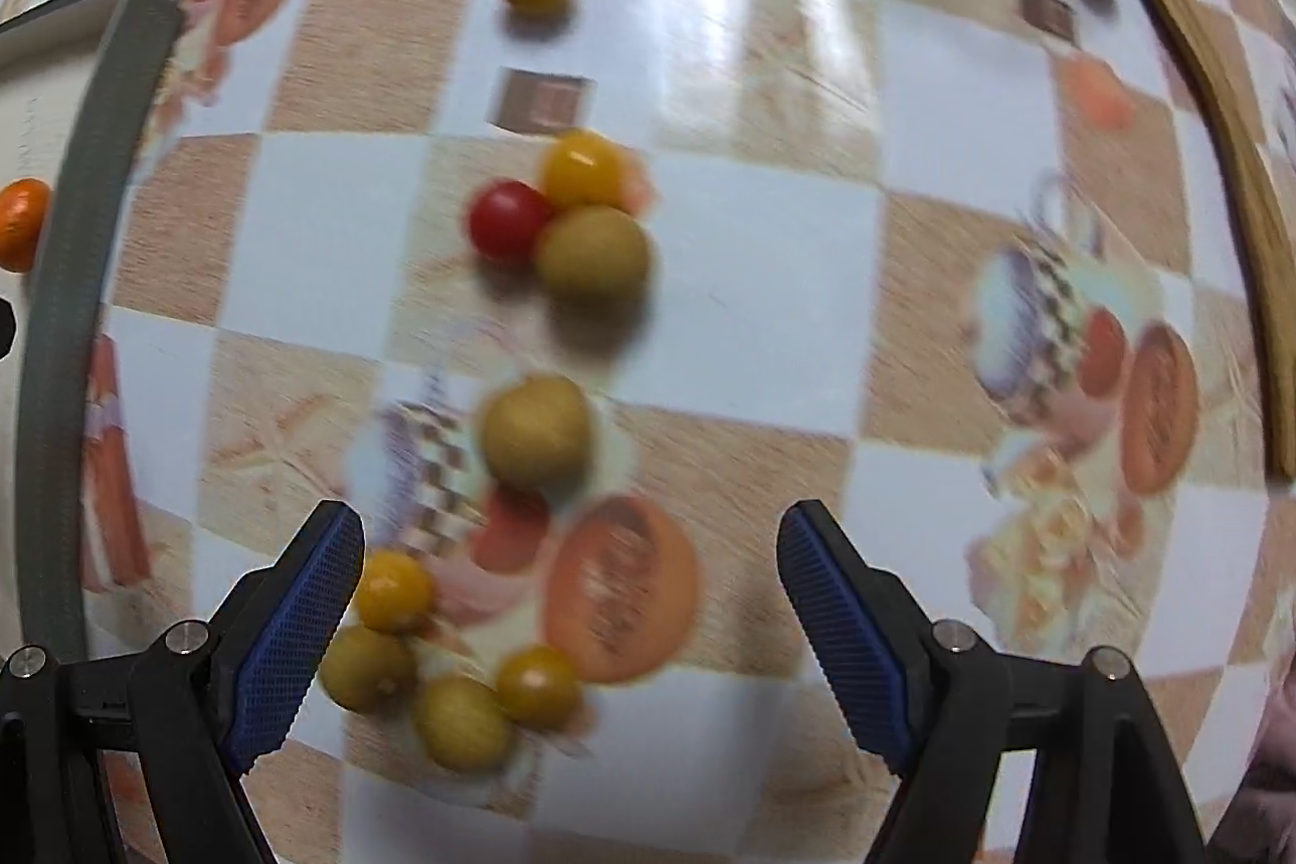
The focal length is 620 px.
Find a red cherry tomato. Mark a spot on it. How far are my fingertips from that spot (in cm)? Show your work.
Where the fingertips would meet: at (573, 516), depth ≈ 12.9 cm
Red cherry tomato: at (508, 215), depth ≈ 14.5 cm
Forward = object depth - fingertip depth = 14.5 - 12.9 = 1.6 cm
Right of the fingertips ≈ -1.5 cm
Down from the fingertips ≈ -6.8 cm
Distance = sqrt(forward^2 + right^2 + down^2) = sqrt(1.6^2 + (-1.5)^2 + (-6.8)^2) = 7.1 cm
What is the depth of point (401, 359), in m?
0.165
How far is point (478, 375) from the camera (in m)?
0.161
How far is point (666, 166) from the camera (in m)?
0.157
